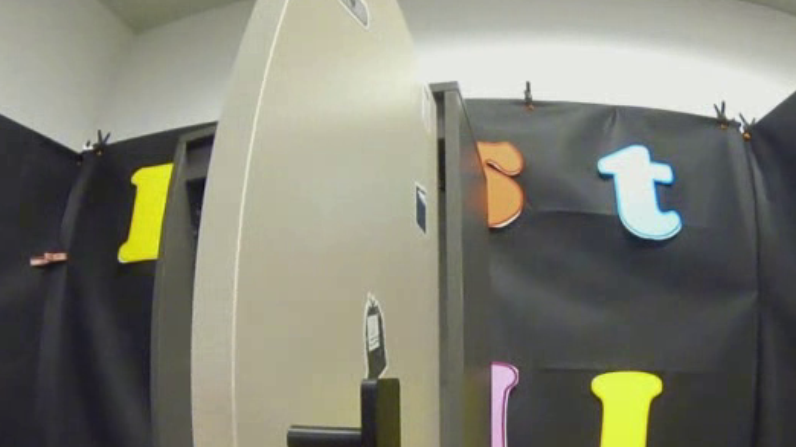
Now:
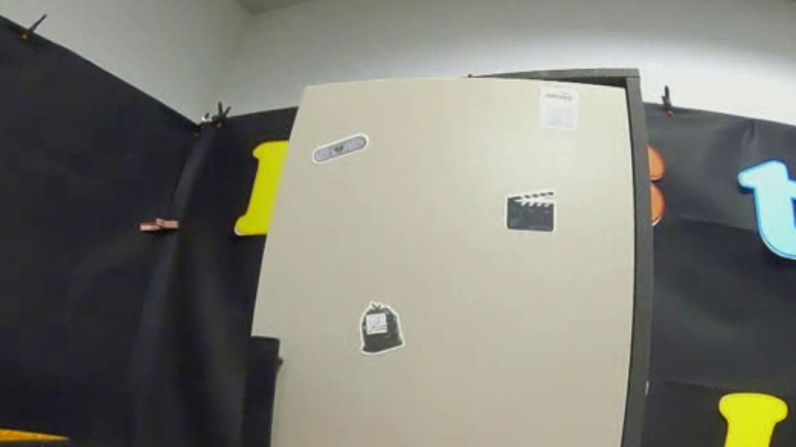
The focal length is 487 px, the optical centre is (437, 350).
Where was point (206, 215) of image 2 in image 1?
[91, 245]
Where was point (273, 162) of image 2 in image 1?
[153, 187]
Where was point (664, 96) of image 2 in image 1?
[525, 91]
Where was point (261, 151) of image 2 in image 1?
[140, 177]
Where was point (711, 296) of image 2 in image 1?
[574, 283]
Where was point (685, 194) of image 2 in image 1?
[543, 186]
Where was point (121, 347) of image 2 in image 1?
[25, 382]
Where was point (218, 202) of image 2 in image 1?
[102, 231]
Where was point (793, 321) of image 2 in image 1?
[661, 299]
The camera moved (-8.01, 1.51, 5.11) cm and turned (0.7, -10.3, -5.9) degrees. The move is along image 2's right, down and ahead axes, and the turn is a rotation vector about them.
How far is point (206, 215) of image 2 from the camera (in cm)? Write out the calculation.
In image 1: (91, 245)
Lens distortion: too large to triangulate
Estimated depth ~ 118.1 cm
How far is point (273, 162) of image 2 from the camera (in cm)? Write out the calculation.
In image 1: (153, 187)
Lens distortion: too large to triangulate
Estimated depth ~ 116.1 cm
